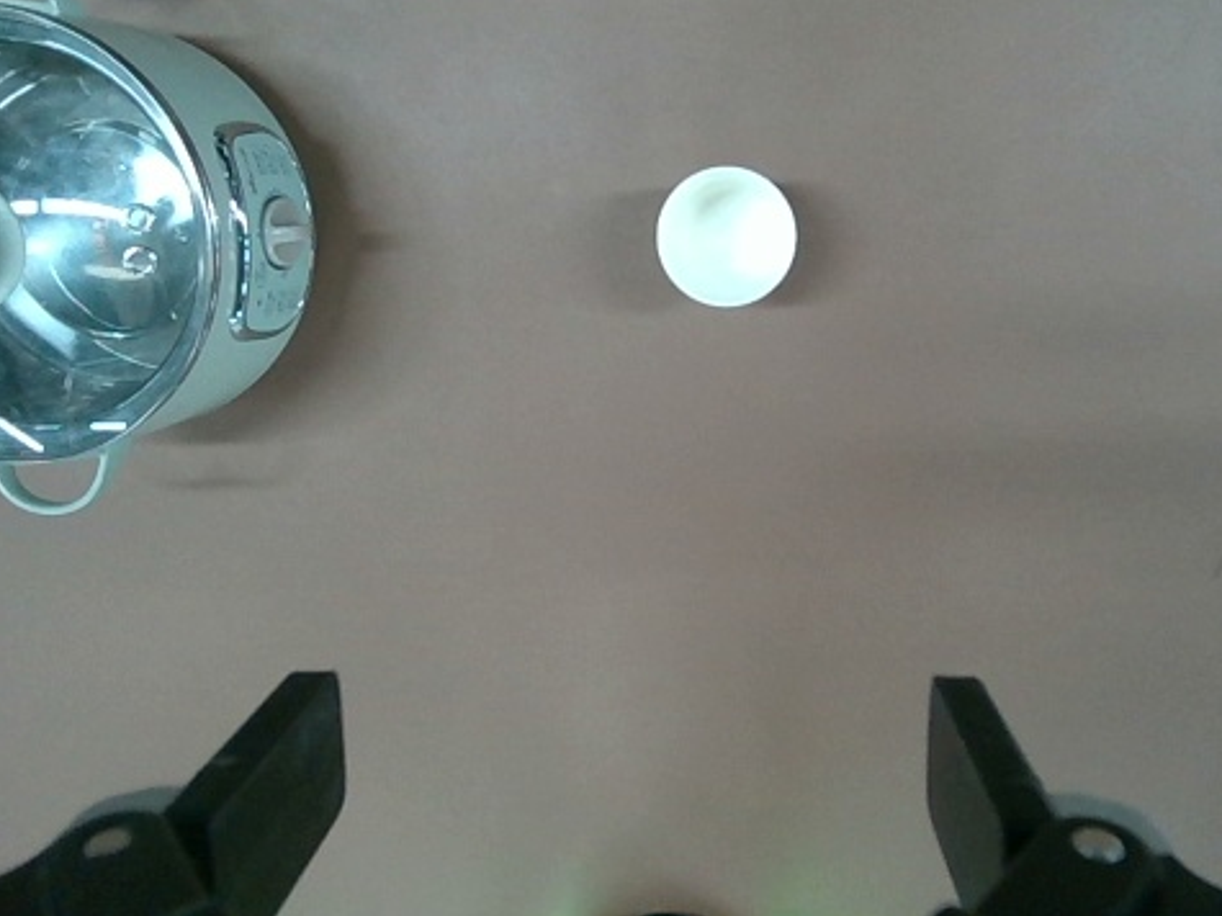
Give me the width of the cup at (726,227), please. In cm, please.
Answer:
7.7 cm.
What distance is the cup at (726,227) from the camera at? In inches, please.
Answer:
22.2 in.
